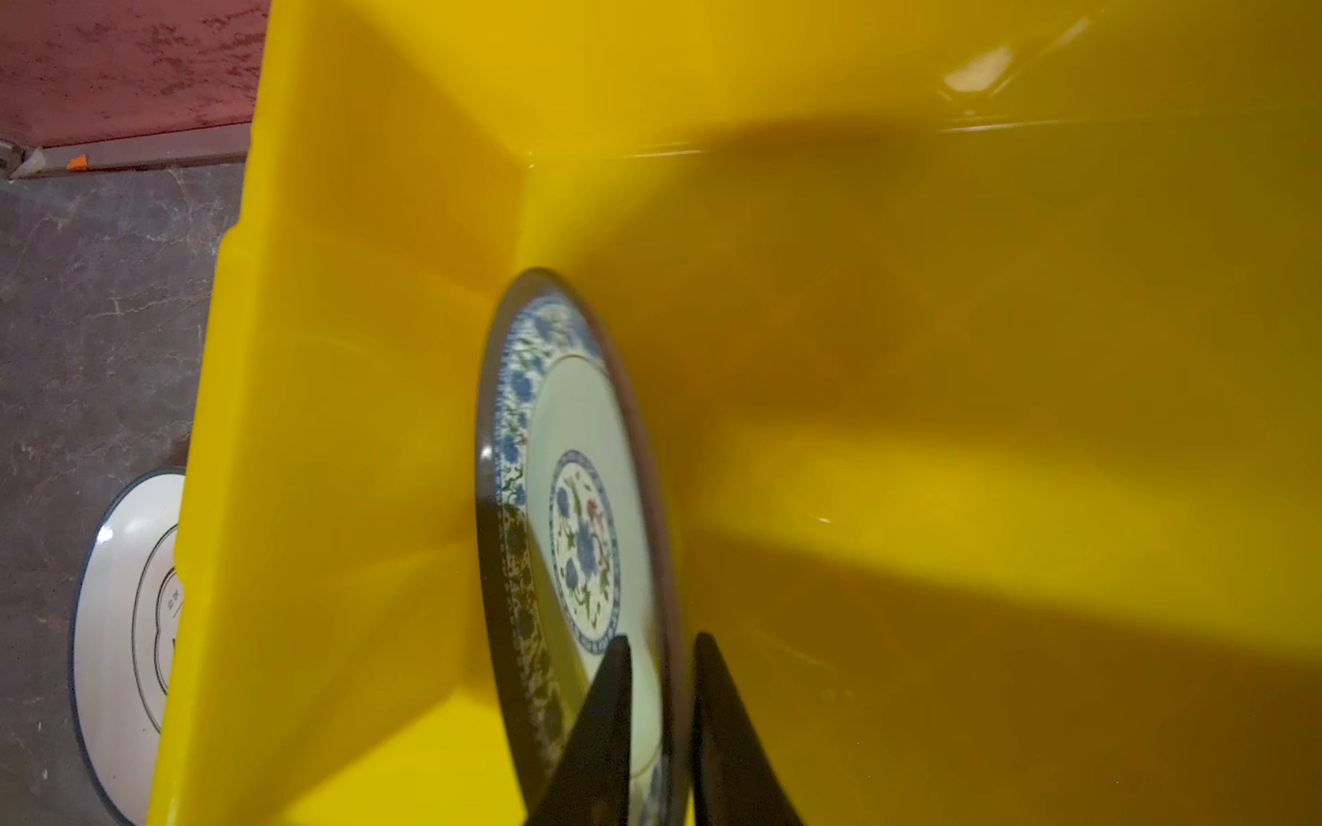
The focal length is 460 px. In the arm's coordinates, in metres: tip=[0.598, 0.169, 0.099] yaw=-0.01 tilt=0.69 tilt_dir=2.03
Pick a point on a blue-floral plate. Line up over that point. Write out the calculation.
Blue-floral plate: pixel (580, 528)
Going straight down, the gripper lands at: (655, 669)
Gap right in the image ~ -0.033 m
Gap up in the image ~ 0.023 m
Image right, in the arm's axes = (cos(yaw), sin(yaw)) = (cos(-0.01), sin(-0.01)) = (1.000, -0.010)
Image up, in the arm's axes = (-sin(yaw), cos(yaw)) = (0.010, 1.000)
Move = gap right * image right + gap up * image up = -0.033 * (1.000, -0.010) + 0.023 * (0.010, 1.000) = (-0.033, 0.023) m
Goal = tip + move = (0.598, 0.169) + (-0.033, 0.023) = (0.565, 0.192) m
Length of the move = sqrt((-0.033)**2 + 0.023**2) = 0.040 m
Lined up before moving (within 0.02 m)? 0.040 >= 0.02, so no
